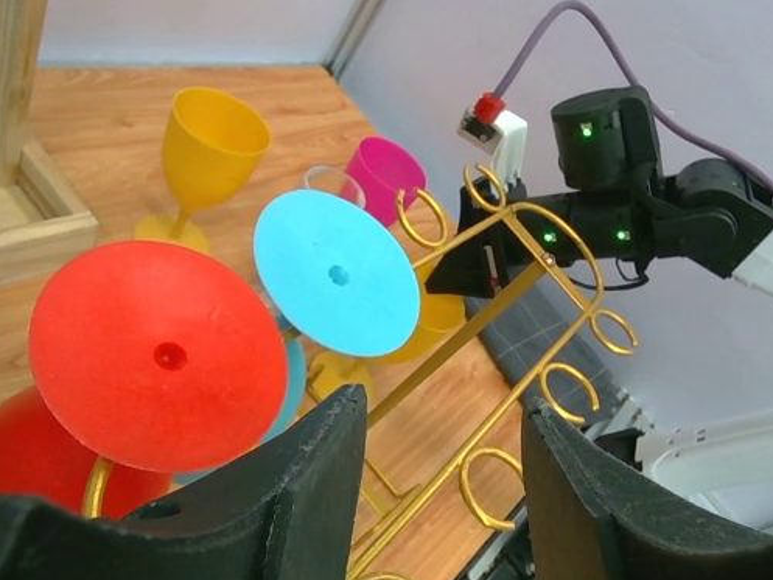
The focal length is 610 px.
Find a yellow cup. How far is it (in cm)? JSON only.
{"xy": [207, 178], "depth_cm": 52.9}
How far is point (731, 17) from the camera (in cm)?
70.9
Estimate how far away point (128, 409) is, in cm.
16.1
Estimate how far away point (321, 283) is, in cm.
22.8
